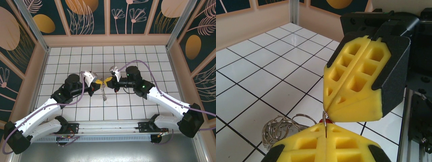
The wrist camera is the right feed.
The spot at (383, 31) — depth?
Looks like 3.8in.
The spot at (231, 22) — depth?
Looks like 21.5in.
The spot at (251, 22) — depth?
Looks like 24.4in.
